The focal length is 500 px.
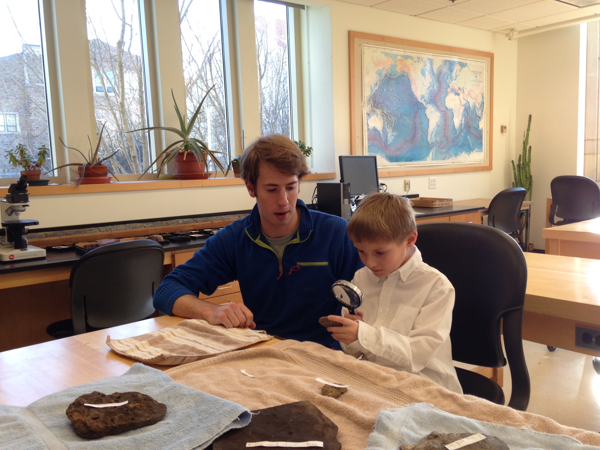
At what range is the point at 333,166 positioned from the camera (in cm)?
426

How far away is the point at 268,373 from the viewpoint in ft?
3.24

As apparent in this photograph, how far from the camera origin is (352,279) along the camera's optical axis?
5.22ft

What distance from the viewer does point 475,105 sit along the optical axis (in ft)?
17.6

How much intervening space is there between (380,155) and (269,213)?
3.22 meters

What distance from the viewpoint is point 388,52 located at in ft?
14.8

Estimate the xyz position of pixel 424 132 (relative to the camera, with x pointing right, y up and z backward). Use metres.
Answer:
(1.23, 0.91, -4.91)

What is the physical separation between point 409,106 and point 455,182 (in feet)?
3.38

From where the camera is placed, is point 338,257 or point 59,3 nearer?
point 338,257

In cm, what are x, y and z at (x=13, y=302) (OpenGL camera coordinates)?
(-157, -42, -274)

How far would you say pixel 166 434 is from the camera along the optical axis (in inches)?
29.2

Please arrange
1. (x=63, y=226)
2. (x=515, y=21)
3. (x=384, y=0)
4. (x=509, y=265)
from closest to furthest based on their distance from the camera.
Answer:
1. (x=509, y=265)
2. (x=63, y=226)
3. (x=384, y=0)
4. (x=515, y=21)

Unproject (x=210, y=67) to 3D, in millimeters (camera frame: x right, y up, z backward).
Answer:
(-693, 1214, -3850)

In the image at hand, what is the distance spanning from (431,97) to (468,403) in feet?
14.8

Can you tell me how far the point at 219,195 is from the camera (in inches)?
142

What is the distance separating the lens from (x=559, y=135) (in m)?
5.70

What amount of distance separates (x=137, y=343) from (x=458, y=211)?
3.36 m

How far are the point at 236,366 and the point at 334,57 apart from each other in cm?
358

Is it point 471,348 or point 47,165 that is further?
point 47,165

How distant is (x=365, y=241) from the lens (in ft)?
4.32

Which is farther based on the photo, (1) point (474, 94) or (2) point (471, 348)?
(1) point (474, 94)

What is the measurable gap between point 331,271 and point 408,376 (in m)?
0.68

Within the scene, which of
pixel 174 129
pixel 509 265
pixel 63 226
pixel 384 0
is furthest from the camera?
pixel 384 0
